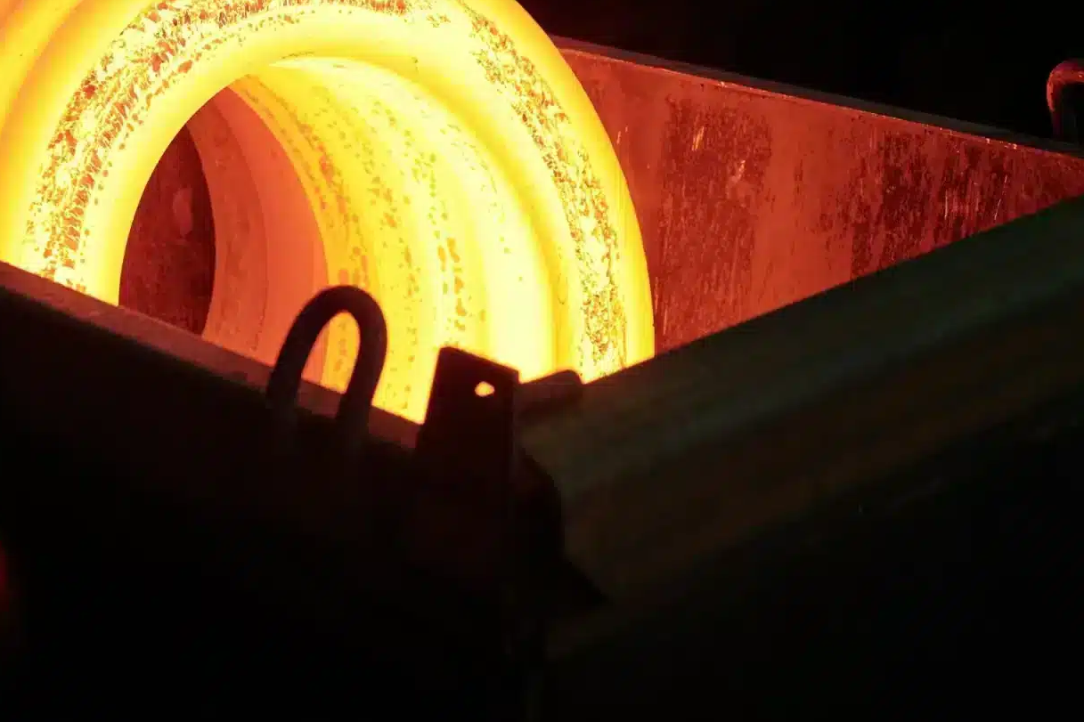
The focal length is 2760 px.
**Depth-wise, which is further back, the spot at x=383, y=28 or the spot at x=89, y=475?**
Probably the spot at x=383, y=28.

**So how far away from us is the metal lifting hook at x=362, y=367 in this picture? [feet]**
Approximately 6.8 ft.

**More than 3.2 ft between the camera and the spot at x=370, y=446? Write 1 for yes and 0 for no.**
1

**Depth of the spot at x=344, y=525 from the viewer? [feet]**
It's roughly 6.8 ft from the lens.

